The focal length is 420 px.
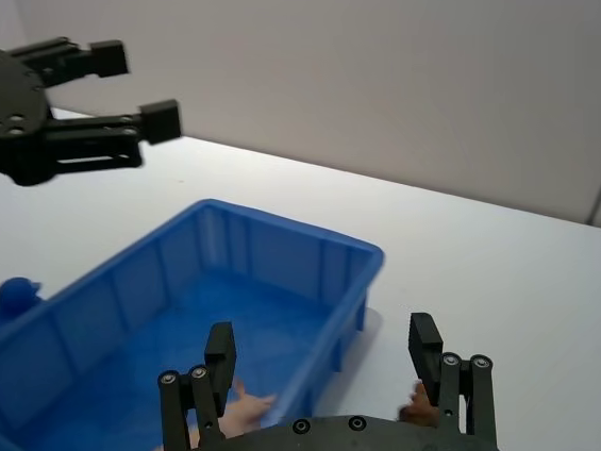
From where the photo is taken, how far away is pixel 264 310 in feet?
1.193

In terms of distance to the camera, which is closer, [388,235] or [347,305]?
[347,305]

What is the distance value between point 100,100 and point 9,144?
2.268ft

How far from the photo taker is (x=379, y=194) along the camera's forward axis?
1.823ft

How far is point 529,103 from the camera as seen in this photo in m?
0.468

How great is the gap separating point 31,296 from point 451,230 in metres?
0.420

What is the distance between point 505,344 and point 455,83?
31.1 centimetres

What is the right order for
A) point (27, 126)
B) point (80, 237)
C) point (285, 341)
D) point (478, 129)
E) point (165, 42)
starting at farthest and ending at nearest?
point (165, 42) → point (478, 129) → point (80, 237) → point (285, 341) → point (27, 126)

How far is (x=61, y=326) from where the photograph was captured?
27.6 cm

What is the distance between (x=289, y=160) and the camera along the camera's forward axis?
25.33 inches

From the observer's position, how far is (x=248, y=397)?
27.2 cm

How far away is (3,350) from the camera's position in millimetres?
245

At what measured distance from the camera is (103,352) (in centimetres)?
31.1

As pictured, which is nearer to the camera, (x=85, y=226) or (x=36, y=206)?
(x=85, y=226)

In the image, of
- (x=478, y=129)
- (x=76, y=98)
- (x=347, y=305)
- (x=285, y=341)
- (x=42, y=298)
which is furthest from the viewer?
(x=76, y=98)

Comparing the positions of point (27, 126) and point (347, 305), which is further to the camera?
point (347, 305)

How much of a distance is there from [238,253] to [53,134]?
227mm

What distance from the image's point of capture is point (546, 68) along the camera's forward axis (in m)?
0.444

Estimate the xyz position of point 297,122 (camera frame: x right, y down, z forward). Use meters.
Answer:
(-0.004, -0.152, 0.620)

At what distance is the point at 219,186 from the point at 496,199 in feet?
1.197

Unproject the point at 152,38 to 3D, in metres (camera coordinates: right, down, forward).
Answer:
(-0.233, -0.295, 0.661)

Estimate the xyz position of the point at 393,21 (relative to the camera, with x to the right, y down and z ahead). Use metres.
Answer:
(0.111, -0.243, 0.493)
